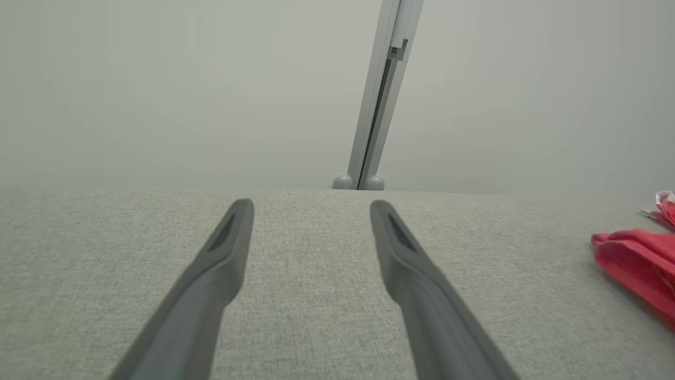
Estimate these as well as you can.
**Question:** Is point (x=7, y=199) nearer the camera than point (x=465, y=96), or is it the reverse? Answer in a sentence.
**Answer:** Comparing point (x=7, y=199) with point (x=465, y=96), the nearer to the camera is point (x=7, y=199).

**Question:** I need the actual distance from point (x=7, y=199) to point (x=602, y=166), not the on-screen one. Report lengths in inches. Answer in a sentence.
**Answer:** The segment joining point (x=7, y=199) and point (x=602, y=166) has a length of 43.3 in.

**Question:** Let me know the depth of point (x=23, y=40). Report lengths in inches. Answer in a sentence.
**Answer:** Judging by eye, point (x=23, y=40) is 16.1 in from the camera.

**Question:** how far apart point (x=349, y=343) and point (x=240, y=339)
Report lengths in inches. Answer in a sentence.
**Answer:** As the crow flies, point (x=349, y=343) to point (x=240, y=339) is 2.2 in.

